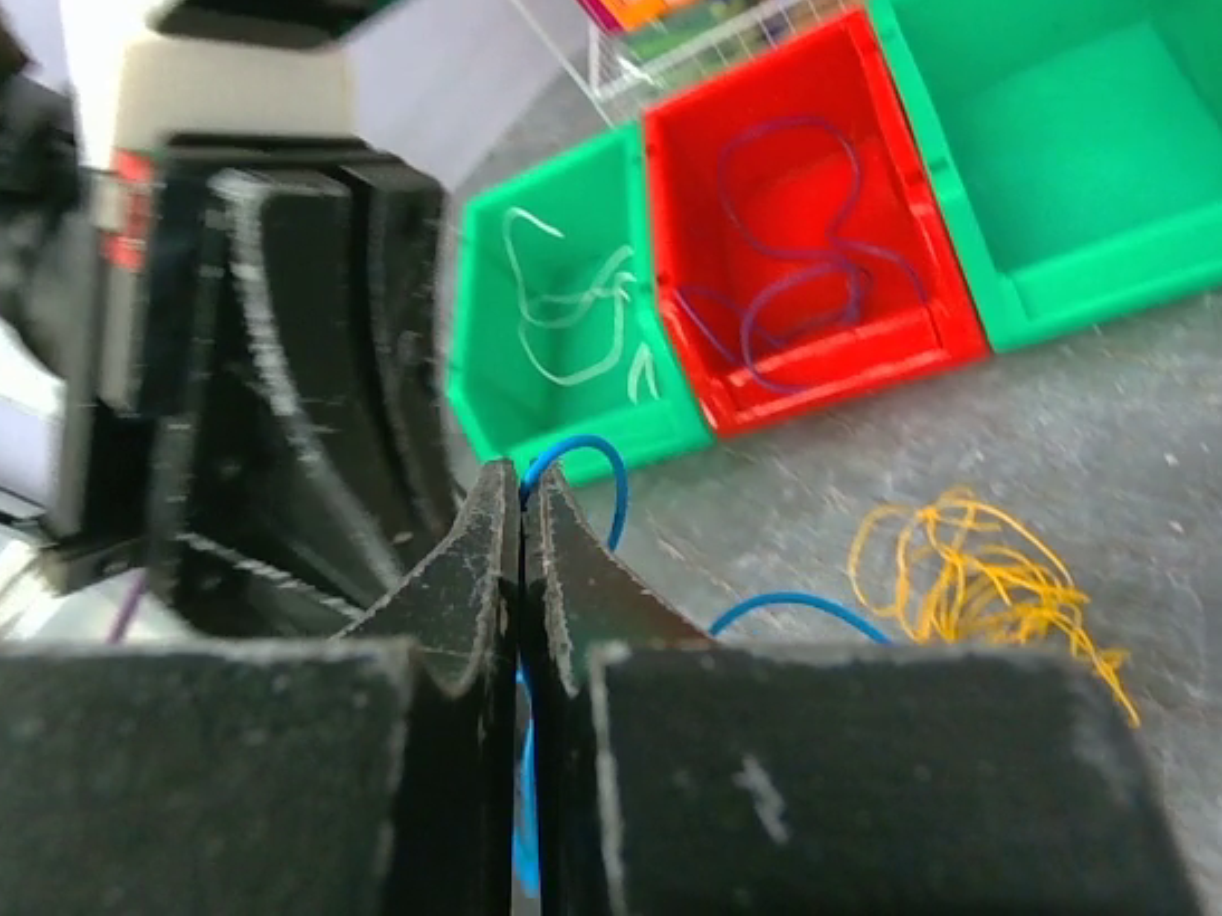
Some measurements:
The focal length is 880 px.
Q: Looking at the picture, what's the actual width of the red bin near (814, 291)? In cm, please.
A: 11.6 centimetres
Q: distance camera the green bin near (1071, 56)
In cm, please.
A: 41.8 centimetres
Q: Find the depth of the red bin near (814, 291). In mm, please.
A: 436 millimetres
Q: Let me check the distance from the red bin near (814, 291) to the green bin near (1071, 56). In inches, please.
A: 6.5 inches
